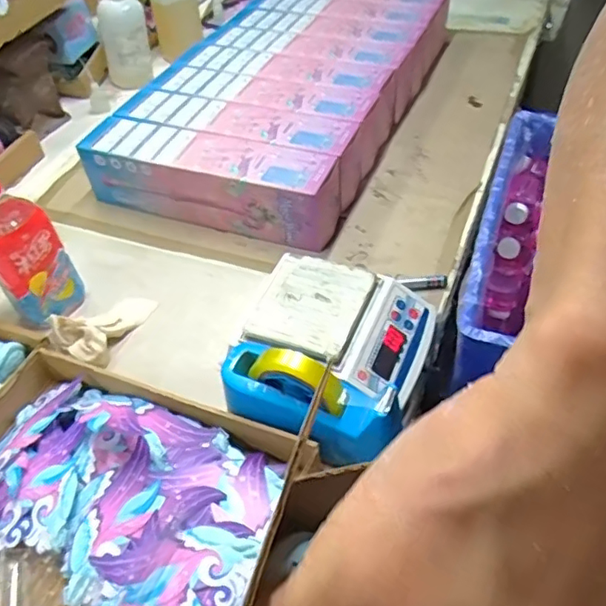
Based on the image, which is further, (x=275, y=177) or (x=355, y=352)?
(x=275, y=177)

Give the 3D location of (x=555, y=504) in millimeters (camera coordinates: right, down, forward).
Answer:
(54, 43, 127)

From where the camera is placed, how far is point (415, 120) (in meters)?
1.116

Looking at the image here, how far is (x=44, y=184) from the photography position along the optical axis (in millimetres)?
1035

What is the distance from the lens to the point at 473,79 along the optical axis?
1.223m

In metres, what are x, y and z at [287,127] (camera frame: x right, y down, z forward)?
(-0.024, -0.274, 0.922)

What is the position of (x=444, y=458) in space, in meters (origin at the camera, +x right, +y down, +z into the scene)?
(0.032, 0.036, 0.136)

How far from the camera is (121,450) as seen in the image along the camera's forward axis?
0.663 metres

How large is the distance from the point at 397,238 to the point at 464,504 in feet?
2.624

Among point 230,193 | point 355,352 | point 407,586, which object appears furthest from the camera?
point 230,193

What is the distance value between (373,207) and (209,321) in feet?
1.088

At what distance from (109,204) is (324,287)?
0.459m

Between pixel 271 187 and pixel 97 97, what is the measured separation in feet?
1.914

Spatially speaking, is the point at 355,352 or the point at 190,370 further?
the point at 190,370

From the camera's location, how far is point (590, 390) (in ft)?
0.422

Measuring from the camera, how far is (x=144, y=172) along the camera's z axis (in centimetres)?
91.1

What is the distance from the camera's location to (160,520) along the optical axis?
0.605 m

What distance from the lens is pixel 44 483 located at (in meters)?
0.641

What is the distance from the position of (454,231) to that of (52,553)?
680mm

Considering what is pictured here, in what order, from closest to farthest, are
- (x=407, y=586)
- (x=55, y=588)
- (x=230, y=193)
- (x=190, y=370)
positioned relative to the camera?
(x=407, y=586)
(x=55, y=588)
(x=190, y=370)
(x=230, y=193)

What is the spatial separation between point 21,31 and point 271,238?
0.615m

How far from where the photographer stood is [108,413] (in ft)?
2.183

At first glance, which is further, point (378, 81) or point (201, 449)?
point (378, 81)
